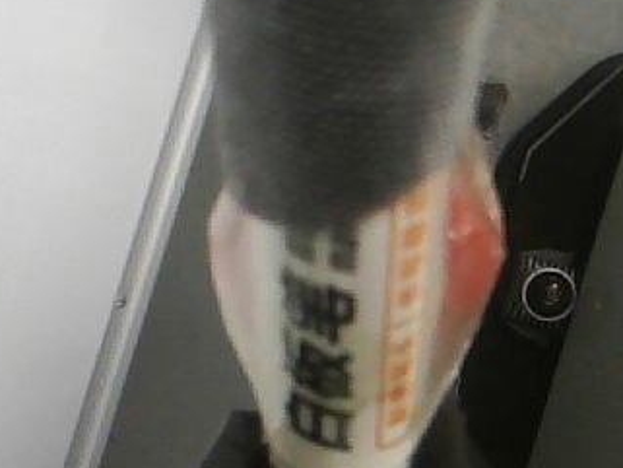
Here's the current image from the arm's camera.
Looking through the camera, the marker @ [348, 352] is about 0.082 m away.
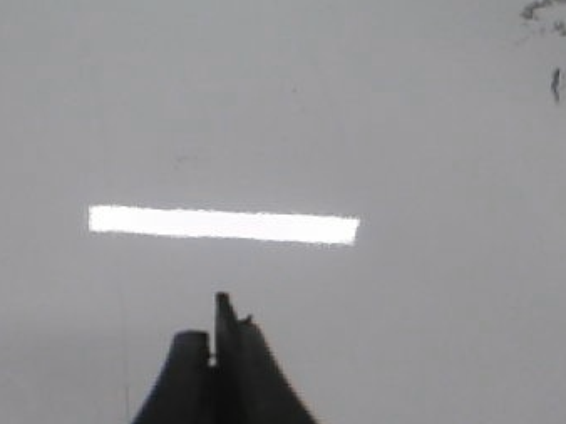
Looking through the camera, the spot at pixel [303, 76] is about 0.342 m away.
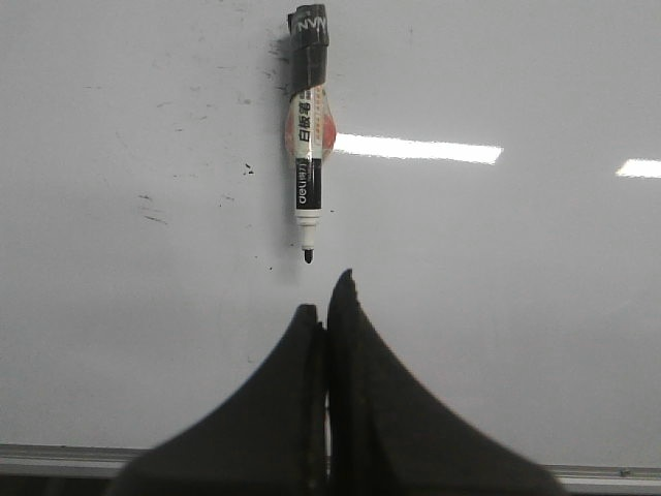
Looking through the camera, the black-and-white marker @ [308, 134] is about 0.271 m away.
